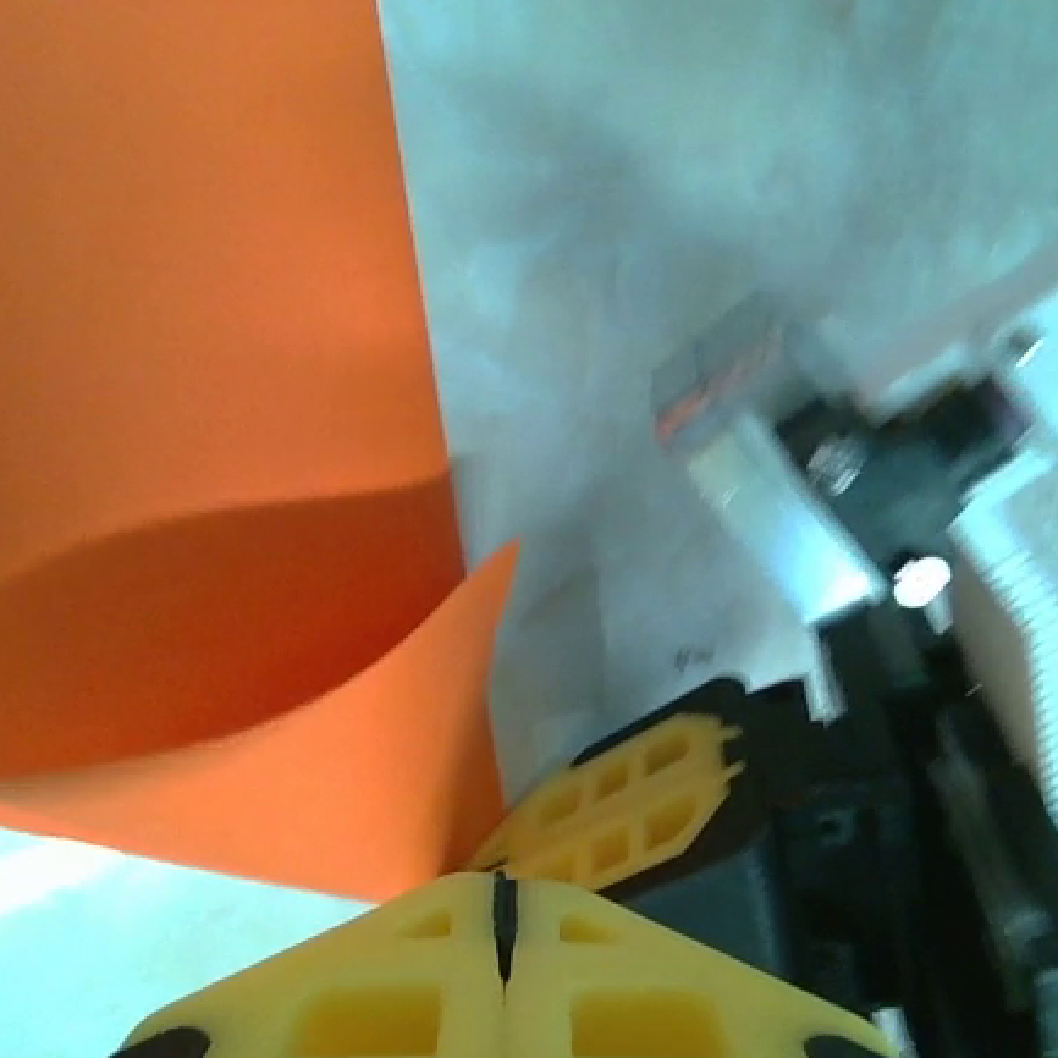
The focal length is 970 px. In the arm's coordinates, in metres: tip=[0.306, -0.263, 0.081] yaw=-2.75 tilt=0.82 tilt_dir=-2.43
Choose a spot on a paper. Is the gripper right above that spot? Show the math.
Paper: pixel (103, 379)
Going straight down, the gripper lands at: (181, 742)
Offset right in the picture ~ -0.008 m
Offset up in the picture ~ 0.052 m
Picture right, in the arm's axes = (cos(yaw), sin(yaw)) = (cos(-2.75), sin(-2.75)) = (-0.924, -0.382)
Picture up, in the arm's axes = (-sin(yaw), cos(yaw)) = (0.382, -0.924)
Move = offset right * picture right + offset up * picture up = -0.008 * (-0.924, -0.382) + 0.052 * (0.382, -0.924) = (0.027, -0.045) m
Target = tip + move = (0.306, -0.263) + (0.027, -0.045) = (0.333, -0.308) m
Length of the move = sqrt(0.027**2 + (-0.045)**2) = 0.052 m
Lined up (within 0.02 m)? 0.052 >= 0.02, so no
